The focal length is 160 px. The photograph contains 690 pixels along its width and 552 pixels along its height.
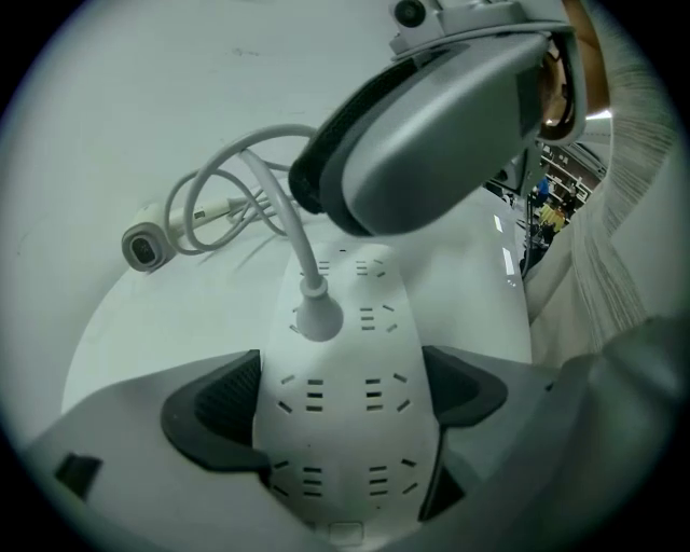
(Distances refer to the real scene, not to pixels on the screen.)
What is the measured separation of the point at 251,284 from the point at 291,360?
0.10 metres

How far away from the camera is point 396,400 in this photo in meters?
0.07

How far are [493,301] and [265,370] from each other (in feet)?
0.68

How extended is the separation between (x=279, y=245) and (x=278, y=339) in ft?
0.43

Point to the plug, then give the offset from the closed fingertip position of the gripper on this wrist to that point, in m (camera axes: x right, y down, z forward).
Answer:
(315, 320), offset (-0.024, -0.027, -0.022)

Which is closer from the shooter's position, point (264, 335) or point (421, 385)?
point (421, 385)

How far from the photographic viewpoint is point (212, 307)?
0.434ft

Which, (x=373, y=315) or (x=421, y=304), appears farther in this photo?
(x=421, y=304)

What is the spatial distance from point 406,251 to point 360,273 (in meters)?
0.09

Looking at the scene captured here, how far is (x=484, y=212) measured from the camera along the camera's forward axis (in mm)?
274

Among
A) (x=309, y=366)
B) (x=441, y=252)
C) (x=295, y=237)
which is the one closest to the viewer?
(x=295, y=237)

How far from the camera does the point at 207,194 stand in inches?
10.31

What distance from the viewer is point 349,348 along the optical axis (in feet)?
0.30

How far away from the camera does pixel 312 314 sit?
0.09 m

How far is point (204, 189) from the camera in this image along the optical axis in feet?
0.82

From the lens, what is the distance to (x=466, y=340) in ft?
0.36

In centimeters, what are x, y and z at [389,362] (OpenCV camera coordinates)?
(2.6, 5.1, 8.4)

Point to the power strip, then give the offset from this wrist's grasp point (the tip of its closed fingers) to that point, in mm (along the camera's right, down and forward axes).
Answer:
[367, 361], offset (5, -4, -25)

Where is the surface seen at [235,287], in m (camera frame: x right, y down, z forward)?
(-0.112, 0.014, 0.149)
